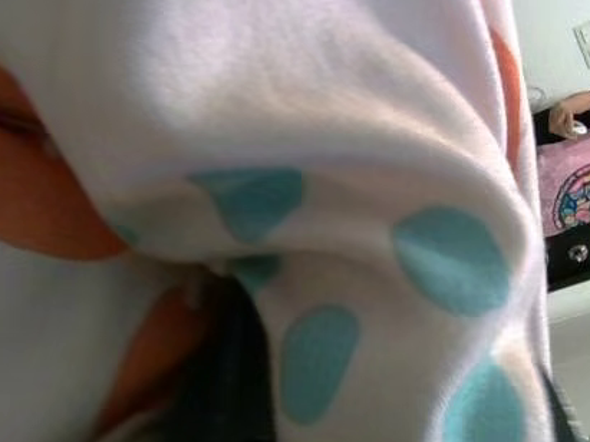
Along the camera's viewing axis, the point at (437, 139) is 6.4 cm out.
The camera sees the point at (45, 277) at a depth of 8.2 cm.
As far as I can tell, the point at (312, 343) is 6.3 cm from the camera.
The depth at the point at (342, 254) is 6.3 cm.
From the lens, the point at (231, 35) is about 6.2 cm away.
The distance from the camera to the point at (316, 343) is 6.2 cm.
